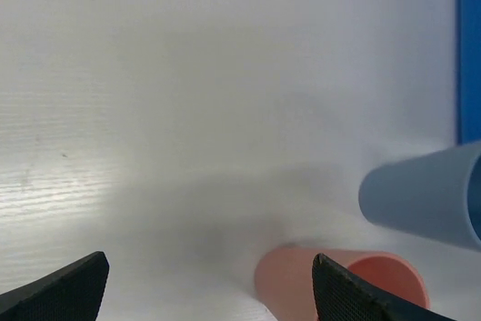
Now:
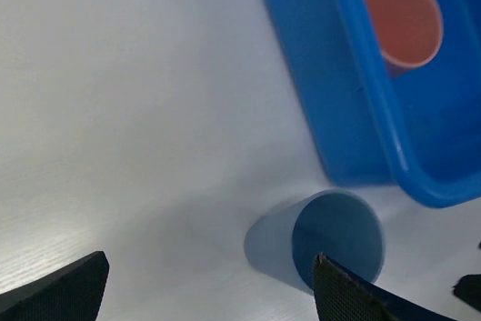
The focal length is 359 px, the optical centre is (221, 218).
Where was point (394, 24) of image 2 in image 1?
out of view
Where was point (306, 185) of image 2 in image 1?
[436, 148]
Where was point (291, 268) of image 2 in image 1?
[461, 201]
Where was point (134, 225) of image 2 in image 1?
[265, 126]
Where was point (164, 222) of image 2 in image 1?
[294, 133]
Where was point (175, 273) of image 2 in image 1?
[290, 189]
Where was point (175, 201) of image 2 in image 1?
[311, 116]
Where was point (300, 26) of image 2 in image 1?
out of view
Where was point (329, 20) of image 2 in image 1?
out of view
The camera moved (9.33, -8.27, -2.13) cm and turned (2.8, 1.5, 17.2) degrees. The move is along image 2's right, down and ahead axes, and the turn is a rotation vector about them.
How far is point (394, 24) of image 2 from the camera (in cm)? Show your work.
Match in image 1: out of view, so can't triangulate
Depth: about 31.6 cm
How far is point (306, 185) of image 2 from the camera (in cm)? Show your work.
Match in image 1: (436, 148)
Lens distortion: small
Without the rotation = (436, 148) rotated by (-2.8, -1.5, -17.2) degrees = (394, 109)
Disparity in x = 394 - 306 = 88 px
Pixels from centre = 394 - 221 = 173 px
Depth = (focal length * move right - pixels from centre * move ahead) / disparity = (359 * 9.33 - 173 * (-2.13)) / 88 = (3349.47 - (-368.49)) / 88 = 3717.96 / 88 = 42.2 cm
